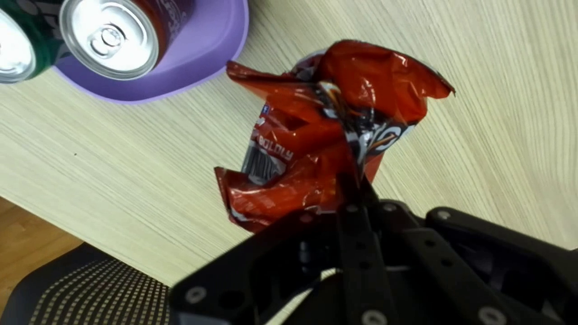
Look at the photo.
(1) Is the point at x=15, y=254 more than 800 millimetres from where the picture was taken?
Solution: yes
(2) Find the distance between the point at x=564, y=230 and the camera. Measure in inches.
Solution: 19.3 inches
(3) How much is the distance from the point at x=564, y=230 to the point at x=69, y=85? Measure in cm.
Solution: 67.3 centimetres
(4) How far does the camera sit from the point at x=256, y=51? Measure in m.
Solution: 0.313 metres
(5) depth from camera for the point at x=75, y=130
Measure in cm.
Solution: 36.0 centimetres
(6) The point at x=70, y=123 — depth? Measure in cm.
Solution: 35.5 centimetres
